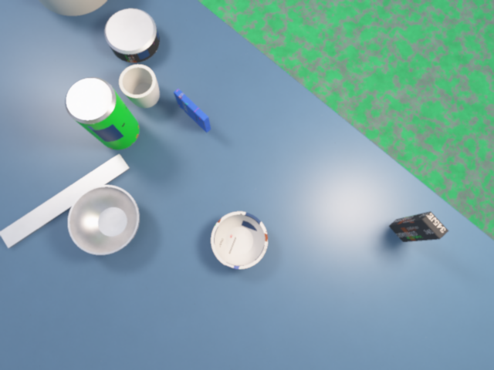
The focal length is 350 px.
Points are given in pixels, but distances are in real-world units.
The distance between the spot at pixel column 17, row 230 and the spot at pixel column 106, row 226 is 5 inches.
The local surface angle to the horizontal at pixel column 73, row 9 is 85°.
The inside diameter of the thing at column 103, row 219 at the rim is 4 inches.
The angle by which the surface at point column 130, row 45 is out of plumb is 90°.
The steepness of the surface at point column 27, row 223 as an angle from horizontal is 0°.
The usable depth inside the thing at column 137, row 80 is 2 inches.
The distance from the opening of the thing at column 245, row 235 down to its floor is 1 inch.
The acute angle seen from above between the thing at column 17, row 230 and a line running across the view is 36°.
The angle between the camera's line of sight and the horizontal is 78°.
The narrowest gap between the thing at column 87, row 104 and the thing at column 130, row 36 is 4 inches.
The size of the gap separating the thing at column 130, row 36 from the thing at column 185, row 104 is 4 inches.
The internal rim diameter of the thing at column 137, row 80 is 2 inches.
